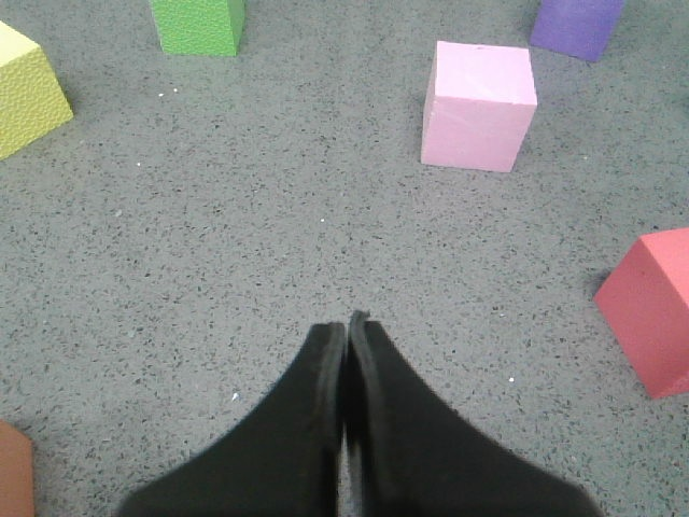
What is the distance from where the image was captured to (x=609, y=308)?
29.4 centimetres

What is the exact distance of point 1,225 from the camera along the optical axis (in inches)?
12.95

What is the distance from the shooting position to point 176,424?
0.845ft

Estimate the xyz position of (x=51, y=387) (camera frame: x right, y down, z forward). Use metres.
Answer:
(-0.148, 0.077, 0.267)

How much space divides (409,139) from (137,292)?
212 millimetres

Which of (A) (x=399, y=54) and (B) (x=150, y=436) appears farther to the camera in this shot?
(A) (x=399, y=54)

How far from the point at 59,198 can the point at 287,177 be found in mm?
147

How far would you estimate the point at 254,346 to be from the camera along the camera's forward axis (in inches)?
11.15

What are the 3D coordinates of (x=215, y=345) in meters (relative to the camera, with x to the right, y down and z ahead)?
(-0.069, 0.059, 0.283)

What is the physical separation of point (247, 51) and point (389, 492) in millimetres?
440

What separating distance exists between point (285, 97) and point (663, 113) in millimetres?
294

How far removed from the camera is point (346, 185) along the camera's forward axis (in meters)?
0.36

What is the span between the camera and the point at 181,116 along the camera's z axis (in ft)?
1.30

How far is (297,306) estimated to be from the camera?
0.981 ft

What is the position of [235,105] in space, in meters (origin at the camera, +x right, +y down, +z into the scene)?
(-0.084, -0.099, 0.406)

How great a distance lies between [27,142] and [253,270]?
0.20m

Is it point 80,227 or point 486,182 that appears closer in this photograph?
point 80,227

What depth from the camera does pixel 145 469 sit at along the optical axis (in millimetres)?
245

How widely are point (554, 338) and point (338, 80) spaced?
0.847 ft

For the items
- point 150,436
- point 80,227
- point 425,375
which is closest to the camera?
point 150,436

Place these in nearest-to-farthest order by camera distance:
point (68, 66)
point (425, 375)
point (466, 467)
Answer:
point (466, 467), point (425, 375), point (68, 66)

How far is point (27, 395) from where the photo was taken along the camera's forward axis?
10.41 inches

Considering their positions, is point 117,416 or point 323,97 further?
point 323,97
